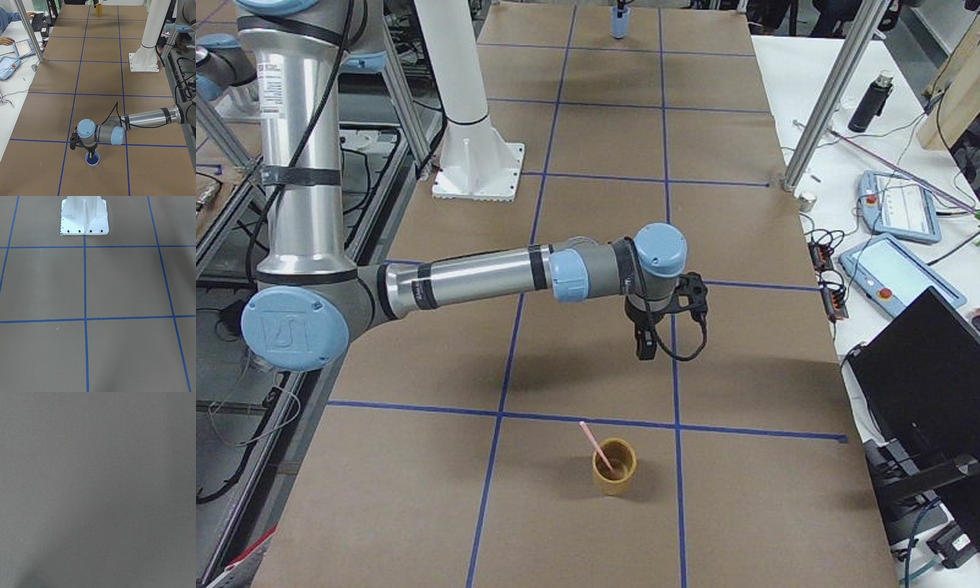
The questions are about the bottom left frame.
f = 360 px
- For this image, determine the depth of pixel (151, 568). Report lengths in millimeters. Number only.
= 241
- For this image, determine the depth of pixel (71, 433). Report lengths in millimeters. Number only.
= 238
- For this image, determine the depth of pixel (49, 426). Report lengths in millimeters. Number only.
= 237
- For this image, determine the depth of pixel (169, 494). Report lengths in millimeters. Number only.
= 242
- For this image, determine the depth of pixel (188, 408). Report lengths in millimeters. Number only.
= 241
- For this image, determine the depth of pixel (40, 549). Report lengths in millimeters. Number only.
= 238
